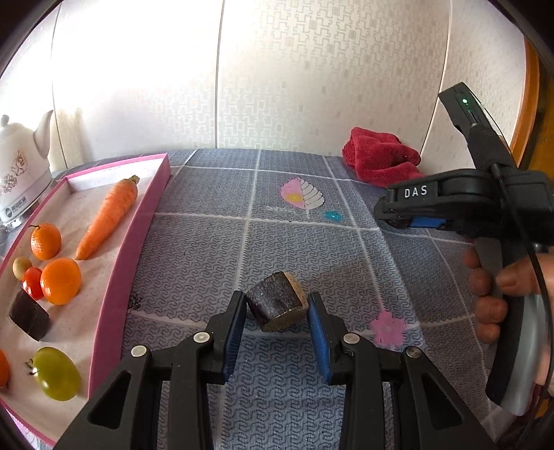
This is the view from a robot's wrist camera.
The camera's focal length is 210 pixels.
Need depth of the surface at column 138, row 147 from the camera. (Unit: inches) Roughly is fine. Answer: 12
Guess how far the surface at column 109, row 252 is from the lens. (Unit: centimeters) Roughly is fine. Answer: 14
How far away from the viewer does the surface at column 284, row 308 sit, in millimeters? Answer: 100
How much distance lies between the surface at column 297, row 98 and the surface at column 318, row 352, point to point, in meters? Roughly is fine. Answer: 0.33
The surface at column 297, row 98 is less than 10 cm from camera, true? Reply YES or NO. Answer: NO
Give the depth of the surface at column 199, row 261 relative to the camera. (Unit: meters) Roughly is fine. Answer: 0.15
